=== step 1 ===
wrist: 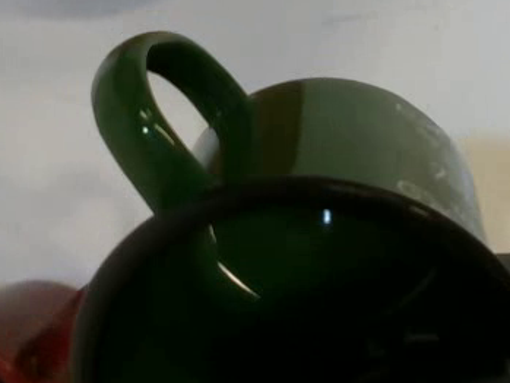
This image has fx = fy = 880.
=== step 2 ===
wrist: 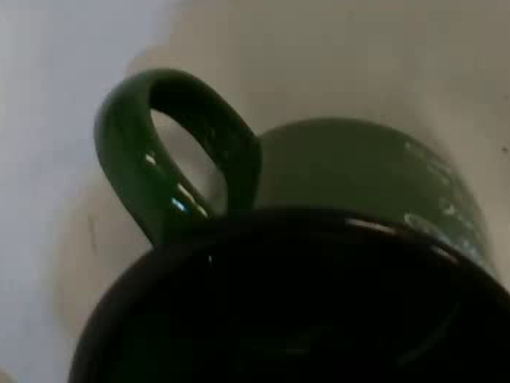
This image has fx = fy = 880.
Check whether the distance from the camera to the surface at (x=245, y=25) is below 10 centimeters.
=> no
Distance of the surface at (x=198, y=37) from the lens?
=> Around 22 centimeters.
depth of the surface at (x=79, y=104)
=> Roughly 23 centimeters from the viewpoint.
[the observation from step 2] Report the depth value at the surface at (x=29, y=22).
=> The camera is 23 centimeters from the surface at (x=29, y=22).
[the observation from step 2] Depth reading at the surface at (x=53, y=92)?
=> Somewhere near 23 centimeters.
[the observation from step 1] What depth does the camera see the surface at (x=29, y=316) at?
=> That's 33 centimeters.
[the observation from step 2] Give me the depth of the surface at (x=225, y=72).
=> Looks like 22 centimeters.
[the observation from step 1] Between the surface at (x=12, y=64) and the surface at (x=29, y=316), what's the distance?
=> ~11 centimeters
